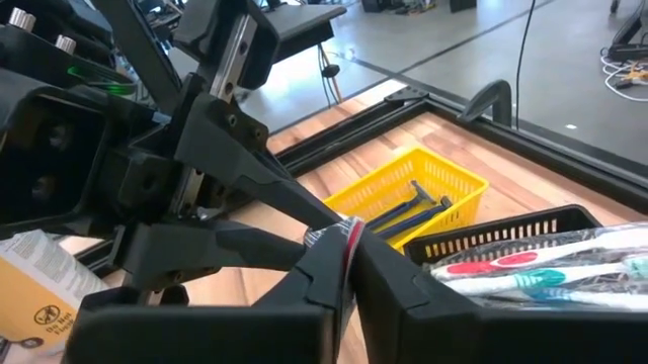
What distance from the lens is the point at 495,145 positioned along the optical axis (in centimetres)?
45.5

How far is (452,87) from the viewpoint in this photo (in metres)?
2.460

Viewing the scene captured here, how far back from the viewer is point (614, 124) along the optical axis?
164.0cm

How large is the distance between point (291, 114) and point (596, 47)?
88.08 inches

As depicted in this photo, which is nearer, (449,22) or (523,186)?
(523,186)

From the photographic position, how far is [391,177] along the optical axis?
0.415 metres

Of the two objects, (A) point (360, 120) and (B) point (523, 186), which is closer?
(B) point (523, 186)

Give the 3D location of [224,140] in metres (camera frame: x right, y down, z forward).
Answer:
(-0.040, -0.018, 0.134)

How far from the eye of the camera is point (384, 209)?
0.418 meters

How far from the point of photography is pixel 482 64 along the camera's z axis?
258.7 centimetres

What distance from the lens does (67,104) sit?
112mm

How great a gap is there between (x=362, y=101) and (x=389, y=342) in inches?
25.34

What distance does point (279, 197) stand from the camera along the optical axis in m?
0.134

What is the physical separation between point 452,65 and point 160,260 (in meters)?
3.037

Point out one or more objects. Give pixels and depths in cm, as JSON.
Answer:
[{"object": "black basket", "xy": [527, 232], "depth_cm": 29.2}, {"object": "yellow basket", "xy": [425, 187], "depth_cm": 41.6}]

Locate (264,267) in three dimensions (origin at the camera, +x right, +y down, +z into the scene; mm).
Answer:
(-26, 38, 150)

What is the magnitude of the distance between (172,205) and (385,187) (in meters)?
0.303

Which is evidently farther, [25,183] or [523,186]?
[523,186]
